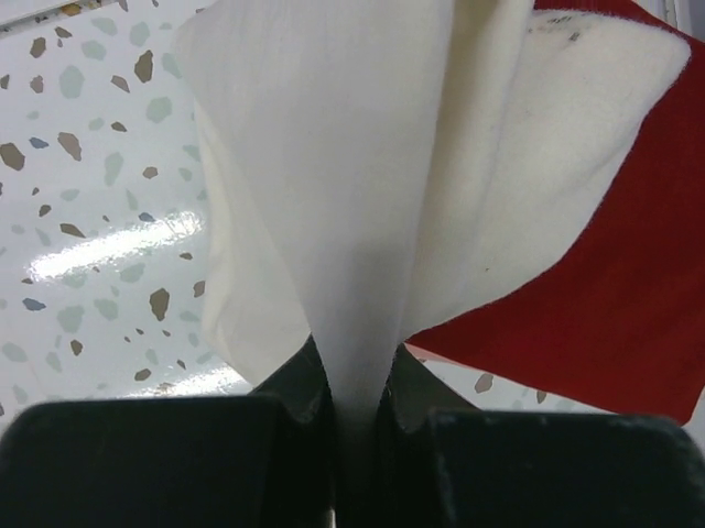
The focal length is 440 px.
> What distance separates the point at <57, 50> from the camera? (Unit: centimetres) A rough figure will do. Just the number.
28
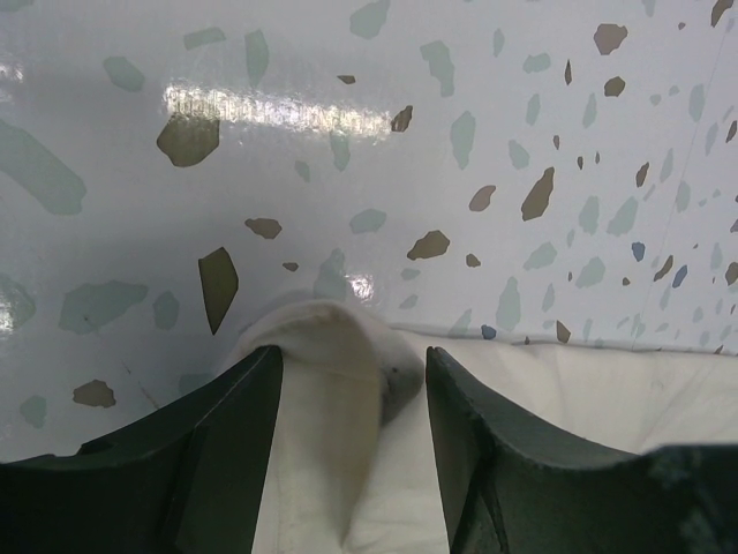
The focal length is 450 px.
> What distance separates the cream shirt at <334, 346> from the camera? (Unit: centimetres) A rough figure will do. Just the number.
15
